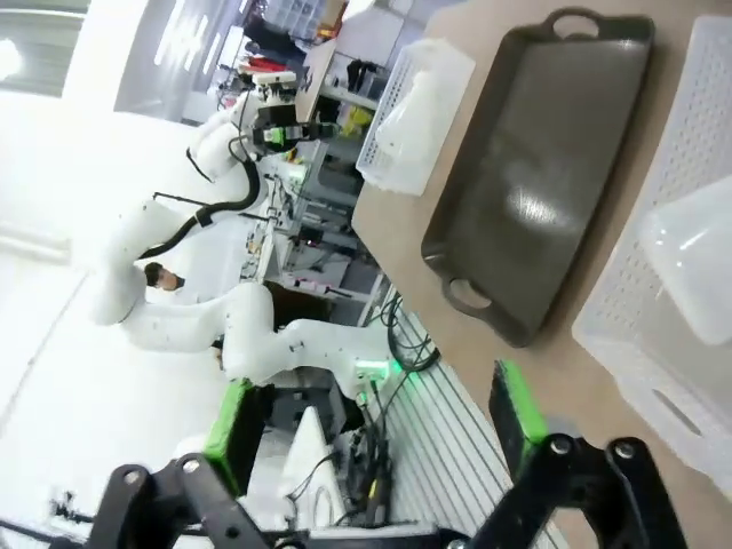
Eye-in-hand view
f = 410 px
Find the distance between pixel (104, 418) and the camera. [cm] Round it. -> 280 centimeters
What's the z-distance of pixel (278, 268) from the camera in cm? Round it. -> 257 centimeters
Depth estimate for pixel (299, 172), please. [cm] Round it. -> 238 centimeters
Depth to pixel (594, 65), please. [cm] Round it. -> 39 centimeters
